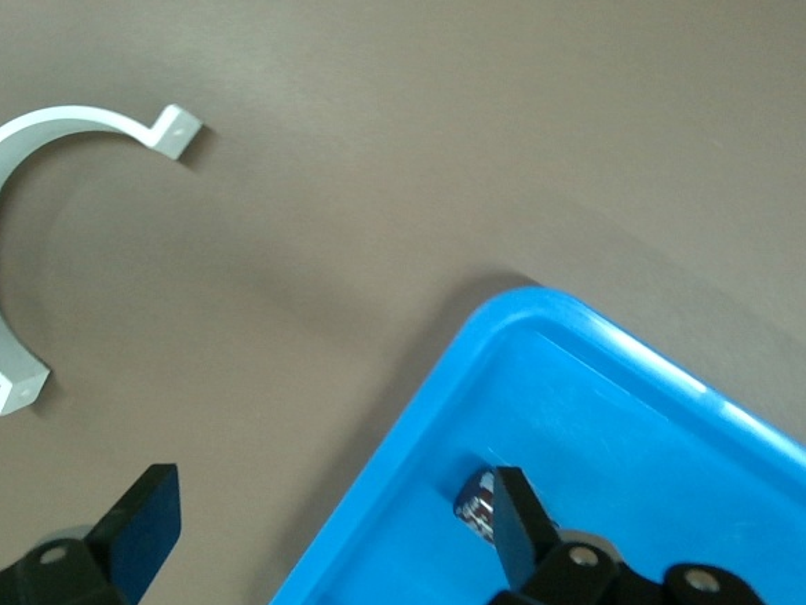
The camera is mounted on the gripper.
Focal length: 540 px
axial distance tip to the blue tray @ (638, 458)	4 inches
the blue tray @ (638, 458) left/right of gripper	right
